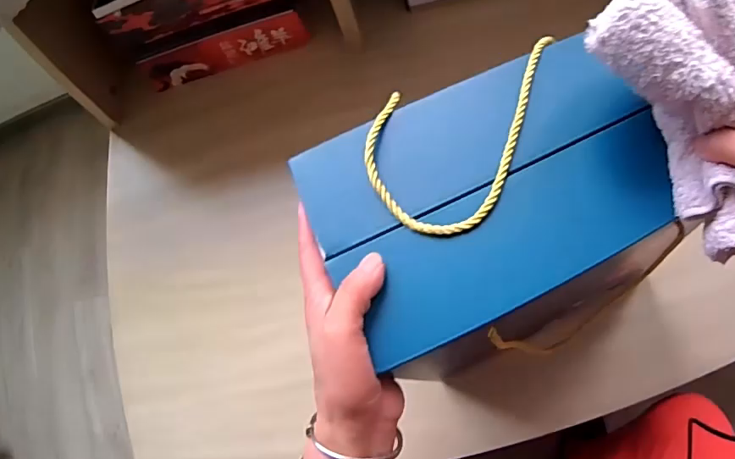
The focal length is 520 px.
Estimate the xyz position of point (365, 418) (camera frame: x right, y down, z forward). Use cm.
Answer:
(-0.7, 11.1, 29.5)

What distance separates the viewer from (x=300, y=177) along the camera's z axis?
34.2 cm

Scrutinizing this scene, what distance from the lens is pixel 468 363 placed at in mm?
638

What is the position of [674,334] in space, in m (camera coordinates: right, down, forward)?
(0.375, 0.149, 0.567)

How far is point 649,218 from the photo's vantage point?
0.288m

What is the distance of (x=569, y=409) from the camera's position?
0.578 meters

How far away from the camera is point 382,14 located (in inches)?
31.23

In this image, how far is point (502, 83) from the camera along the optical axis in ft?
1.092

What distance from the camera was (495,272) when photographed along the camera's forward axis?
30.5cm

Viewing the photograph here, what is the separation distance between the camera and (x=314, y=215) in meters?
0.334

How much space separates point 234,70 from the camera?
83.7 cm

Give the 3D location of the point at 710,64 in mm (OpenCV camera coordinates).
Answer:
(176, -84, 217)
